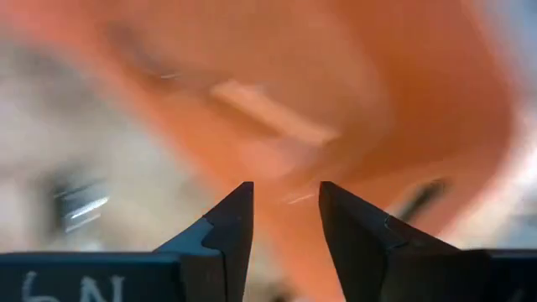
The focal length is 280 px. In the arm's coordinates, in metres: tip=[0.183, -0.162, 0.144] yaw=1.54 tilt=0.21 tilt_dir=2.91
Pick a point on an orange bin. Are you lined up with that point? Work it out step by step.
Orange bin: pixel (403, 84)
Going straight down, the gripper lands at: (272, 144)
Offset right in the picture: about 0.120 m
Offset up in the picture: about 0.057 m
Picture right, in the arm's axes = (cos(yaw), sin(yaw)) = (cos(1.54), sin(1.54)) = (0.031, 1.000)
Picture up, in the arm's axes = (-sin(yaw), cos(yaw)) = (-1.000, 0.031)
Move = offset right * picture right + offset up * picture up = 0.120 * (0.031, 1.000) + 0.057 * (-1.000, 0.031) = (-0.053, 0.122) m
Goal = tip + move = (0.183, -0.162) + (-0.053, 0.122) = (0.130, -0.040) m
Distance to move = sqrt((-0.053)^2 + 0.122^2) = 0.133 m
Lined up (within 0.02 m)? 0.133 >= 0.02, so no
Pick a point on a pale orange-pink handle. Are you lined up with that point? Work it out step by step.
Pale orange-pink handle: pixel (268, 113)
Going straight down, the gripper lands at: (272, 144)
Offset right in the picture: about -0.003 m
Offset up in the picture: about 0.029 m
Picture right, in the arm's axes = (cos(yaw), sin(yaw)) = (cos(1.54), sin(1.54)) = (0.031, 1.000)
Picture up, in the arm's axes = (-sin(yaw), cos(yaw)) = (-1.000, 0.031)
Move = offset right * picture right + offset up * picture up = -0.003 * (0.031, 1.000) + 0.029 * (-1.000, 0.031) = (-0.029, -0.002) m
Goal = tip + move = (0.183, -0.162) + (-0.029, -0.002) = (0.154, -0.164) m
Distance to move = sqrt((-0.029)^2 + (-0.002)^2) = 0.029 m
Lined up (within 0.02 m)? 0.029 >= 0.02, so no
